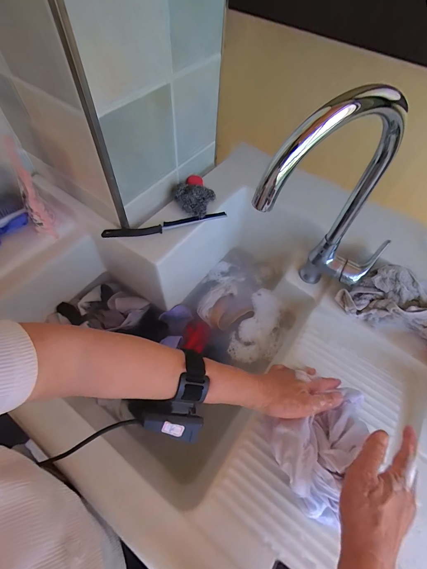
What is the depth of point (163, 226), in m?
0.479
